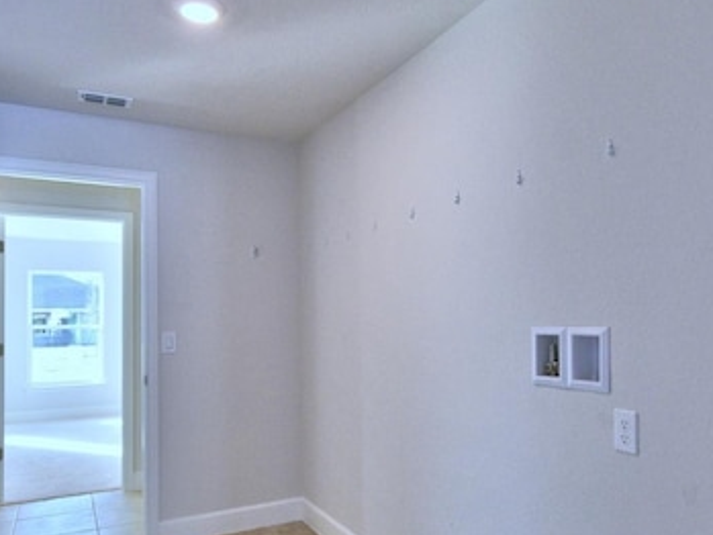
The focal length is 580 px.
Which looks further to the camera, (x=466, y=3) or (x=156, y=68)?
(x=156, y=68)

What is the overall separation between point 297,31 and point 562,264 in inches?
56.8

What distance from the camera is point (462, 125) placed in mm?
2332

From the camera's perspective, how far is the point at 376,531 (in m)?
2.89

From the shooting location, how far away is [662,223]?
4.99ft

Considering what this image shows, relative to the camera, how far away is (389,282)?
2857mm

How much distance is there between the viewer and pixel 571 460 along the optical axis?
175 centimetres

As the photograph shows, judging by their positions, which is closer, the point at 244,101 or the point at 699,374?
the point at 699,374

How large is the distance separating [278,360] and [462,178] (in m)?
2.03

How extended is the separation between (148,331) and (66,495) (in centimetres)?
196

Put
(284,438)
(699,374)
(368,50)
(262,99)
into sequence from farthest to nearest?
(284,438)
(262,99)
(368,50)
(699,374)

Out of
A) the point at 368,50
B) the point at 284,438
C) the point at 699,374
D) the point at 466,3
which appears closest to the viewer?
the point at 699,374

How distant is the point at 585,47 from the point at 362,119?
4.95 feet

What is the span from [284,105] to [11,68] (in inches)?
50.3

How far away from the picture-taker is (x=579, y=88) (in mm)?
1794

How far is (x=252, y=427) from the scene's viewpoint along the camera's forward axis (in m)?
3.72

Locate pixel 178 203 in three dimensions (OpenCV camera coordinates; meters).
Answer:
(-1.07, -0.38, 3.63)

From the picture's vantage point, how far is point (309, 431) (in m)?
3.71

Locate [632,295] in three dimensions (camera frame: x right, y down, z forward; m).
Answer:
(0.77, 0.08, 1.59)

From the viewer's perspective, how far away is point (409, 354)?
8.78 feet

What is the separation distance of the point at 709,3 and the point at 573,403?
3.73 ft

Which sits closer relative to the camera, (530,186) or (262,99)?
(530,186)

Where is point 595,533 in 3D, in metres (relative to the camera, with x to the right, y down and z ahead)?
(0.71, 0.79, 1.65)
